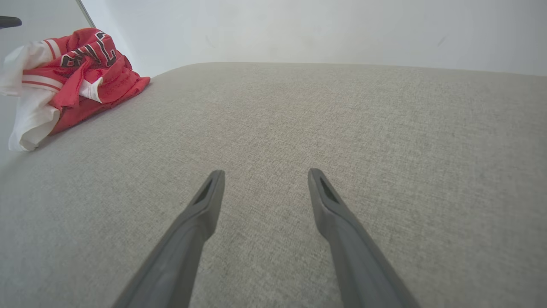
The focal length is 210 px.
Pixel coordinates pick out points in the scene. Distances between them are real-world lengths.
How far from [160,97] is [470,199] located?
356 millimetres

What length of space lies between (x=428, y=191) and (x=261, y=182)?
3.63 inches

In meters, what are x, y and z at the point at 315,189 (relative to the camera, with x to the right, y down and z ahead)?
(0.018, 0.009, 0.095)

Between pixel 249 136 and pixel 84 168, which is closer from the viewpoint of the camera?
pixel 249 136

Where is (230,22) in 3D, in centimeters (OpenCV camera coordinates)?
(-11.9, -39.9, 55.2)

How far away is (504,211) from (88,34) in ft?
1.703

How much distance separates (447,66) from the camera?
362 millimetres

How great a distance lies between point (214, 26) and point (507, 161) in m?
0.699

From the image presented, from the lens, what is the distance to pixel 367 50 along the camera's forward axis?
0.419 metres

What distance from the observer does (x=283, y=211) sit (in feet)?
0.377

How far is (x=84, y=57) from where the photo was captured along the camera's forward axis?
0.306 m

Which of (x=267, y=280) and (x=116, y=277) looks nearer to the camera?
(x=267, y=280)

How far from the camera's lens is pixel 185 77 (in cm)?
36.6

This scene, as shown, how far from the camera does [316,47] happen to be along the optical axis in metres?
0.472

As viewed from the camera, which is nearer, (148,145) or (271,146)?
(271,146)

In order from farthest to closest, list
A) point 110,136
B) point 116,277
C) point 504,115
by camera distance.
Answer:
point 110,136, point 504,115, point 116,277

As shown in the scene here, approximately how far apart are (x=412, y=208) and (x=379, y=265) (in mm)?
54

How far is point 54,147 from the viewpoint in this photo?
271 mm

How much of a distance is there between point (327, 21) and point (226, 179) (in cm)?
44.9

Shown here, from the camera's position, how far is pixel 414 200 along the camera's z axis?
103mm

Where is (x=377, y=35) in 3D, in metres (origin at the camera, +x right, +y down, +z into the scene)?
(0.198, -0.260, 0.394)

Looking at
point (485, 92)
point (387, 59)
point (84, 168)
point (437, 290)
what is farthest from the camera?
point (387, 59)

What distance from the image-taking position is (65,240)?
0.478ft
